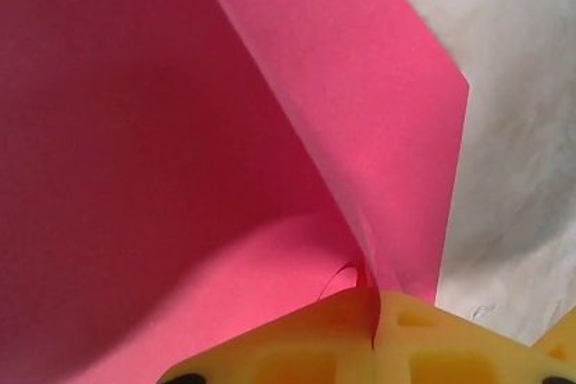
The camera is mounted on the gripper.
tell me up or down in the wrist image to point at the pink paper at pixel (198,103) Answer: Up, in the camera frame.
Is the pink paper positioned to the left or right of the gripper in this frame? Answer: Left, that's it.
If the hand keeps moving straight where it points, how far until the fingertips are level with the pink paper? Answer: It's 0.007m.
